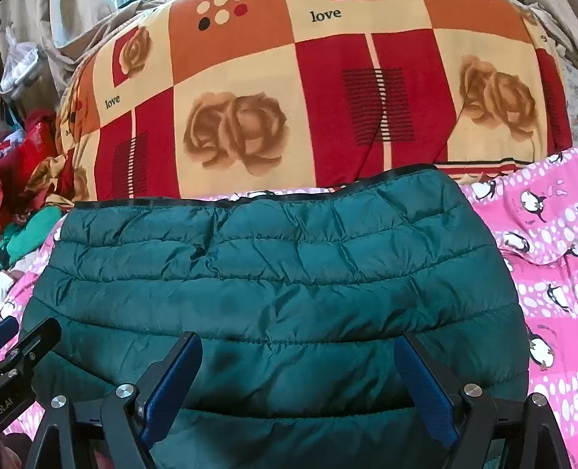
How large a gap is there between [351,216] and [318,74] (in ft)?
1.039

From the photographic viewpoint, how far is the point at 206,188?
46.7 cm

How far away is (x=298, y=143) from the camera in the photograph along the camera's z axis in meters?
0.422

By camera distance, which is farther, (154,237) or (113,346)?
(154,237)

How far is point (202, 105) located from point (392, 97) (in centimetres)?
33.9

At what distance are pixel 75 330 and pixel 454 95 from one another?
600 mm

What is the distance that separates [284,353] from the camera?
0.129m

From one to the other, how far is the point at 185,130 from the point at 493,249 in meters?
0.513

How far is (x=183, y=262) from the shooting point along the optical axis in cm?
17.8

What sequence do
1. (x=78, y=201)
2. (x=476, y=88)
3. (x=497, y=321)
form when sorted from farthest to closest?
(x=78, y=201), (x=476, y=88), (x=497, y=321)

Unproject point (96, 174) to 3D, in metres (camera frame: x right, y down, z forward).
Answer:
(-0.483, -0.167, 0.526)

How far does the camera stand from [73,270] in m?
0.213

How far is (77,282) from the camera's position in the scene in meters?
0.202

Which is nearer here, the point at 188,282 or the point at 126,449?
the point at 126,449

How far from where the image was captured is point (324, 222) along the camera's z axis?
0.695ft

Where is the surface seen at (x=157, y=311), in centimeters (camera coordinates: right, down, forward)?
(-8.4, 4.7, 14.9)

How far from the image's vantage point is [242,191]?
0.455m

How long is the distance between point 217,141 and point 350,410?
45.8cm

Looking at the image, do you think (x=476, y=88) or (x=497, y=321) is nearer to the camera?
(x=497, y=321)

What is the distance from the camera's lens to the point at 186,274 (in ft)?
0.557

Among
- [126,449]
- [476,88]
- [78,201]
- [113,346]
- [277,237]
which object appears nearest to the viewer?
[126,449]

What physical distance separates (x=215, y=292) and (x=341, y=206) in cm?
12.6

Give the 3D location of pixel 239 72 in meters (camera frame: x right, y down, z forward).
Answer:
(-0.090, -0.300, 0.413)
